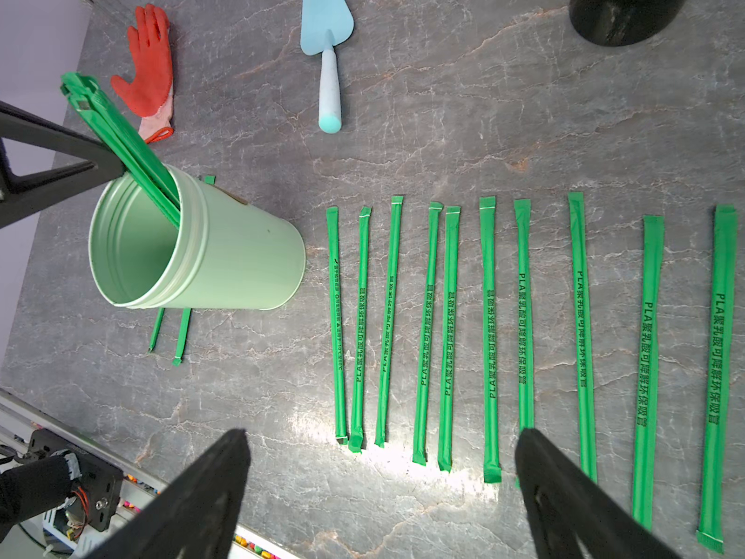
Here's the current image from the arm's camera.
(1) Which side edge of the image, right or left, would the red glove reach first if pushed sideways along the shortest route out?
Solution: left
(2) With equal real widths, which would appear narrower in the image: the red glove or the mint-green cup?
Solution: the red glove
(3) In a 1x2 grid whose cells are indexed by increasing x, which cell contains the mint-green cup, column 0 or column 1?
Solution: column 0
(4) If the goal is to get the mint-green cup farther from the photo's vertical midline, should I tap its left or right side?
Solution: right
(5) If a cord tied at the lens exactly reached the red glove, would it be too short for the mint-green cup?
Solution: no
